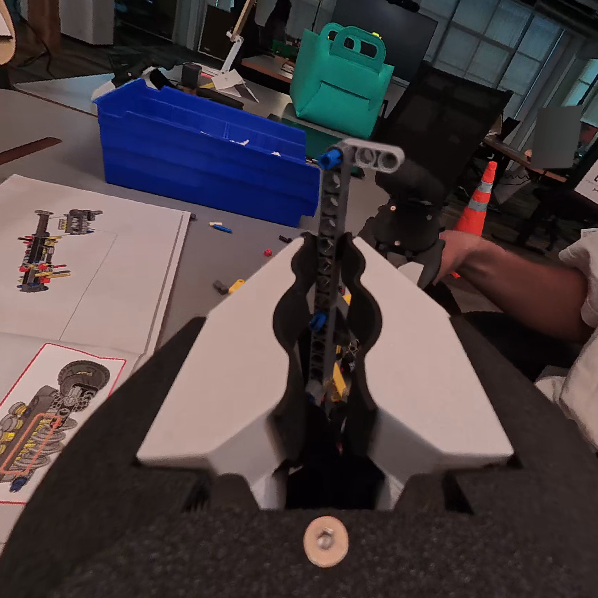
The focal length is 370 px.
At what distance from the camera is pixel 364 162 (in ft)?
0.41

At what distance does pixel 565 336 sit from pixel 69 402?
59.1 centimetres

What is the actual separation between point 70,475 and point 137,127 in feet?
1.60

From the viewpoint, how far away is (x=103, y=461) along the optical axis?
0.07m

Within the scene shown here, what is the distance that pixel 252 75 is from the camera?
105.34 inches

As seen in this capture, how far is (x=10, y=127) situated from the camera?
1.846 ft

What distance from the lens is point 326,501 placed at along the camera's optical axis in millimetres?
171

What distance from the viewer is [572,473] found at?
0.06 meters

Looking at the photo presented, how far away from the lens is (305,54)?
1323 mm

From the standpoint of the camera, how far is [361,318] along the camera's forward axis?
0.11 m

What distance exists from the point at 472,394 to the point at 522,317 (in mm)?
520

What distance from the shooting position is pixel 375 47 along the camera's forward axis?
4.024ft

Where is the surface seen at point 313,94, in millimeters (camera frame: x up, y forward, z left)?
(717, 1257, -61)

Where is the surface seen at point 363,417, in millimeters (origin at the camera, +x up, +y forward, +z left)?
(-24, 75, -14)

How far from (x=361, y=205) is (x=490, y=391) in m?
0.72

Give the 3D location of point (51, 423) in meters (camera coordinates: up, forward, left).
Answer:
(-0.073, 0.239, 0.144)
